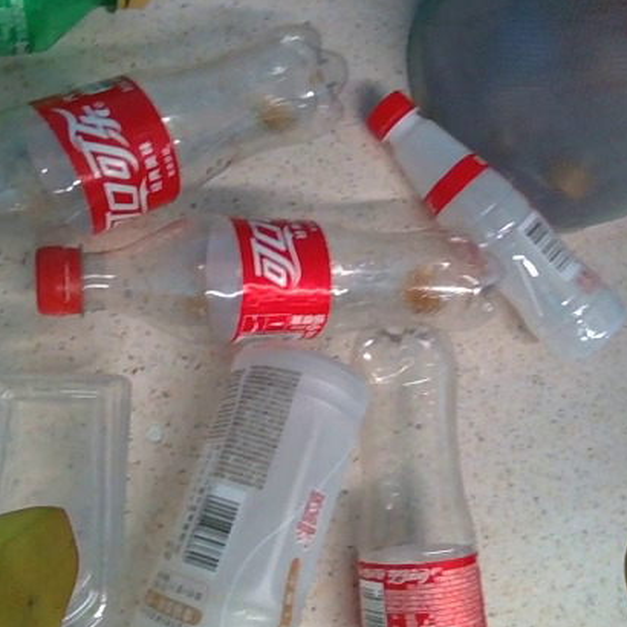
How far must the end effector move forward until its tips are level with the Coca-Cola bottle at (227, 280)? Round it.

7 in

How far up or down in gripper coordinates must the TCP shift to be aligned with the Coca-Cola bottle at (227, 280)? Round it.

1 in down

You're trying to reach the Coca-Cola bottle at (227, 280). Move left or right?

left

